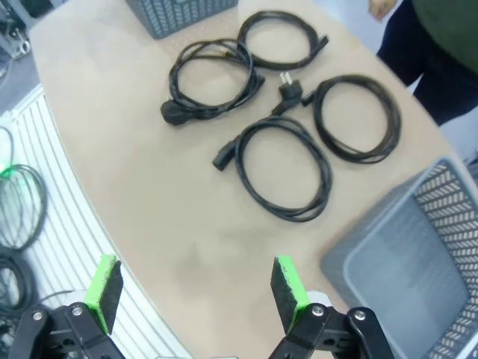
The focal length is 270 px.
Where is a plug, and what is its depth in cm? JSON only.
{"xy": [291, 90], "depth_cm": 40.9}
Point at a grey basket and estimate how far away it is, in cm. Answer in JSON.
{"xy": [405, 262], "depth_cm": 37.1}
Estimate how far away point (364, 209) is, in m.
0.395
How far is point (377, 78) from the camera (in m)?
0.454
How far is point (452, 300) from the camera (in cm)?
35.1
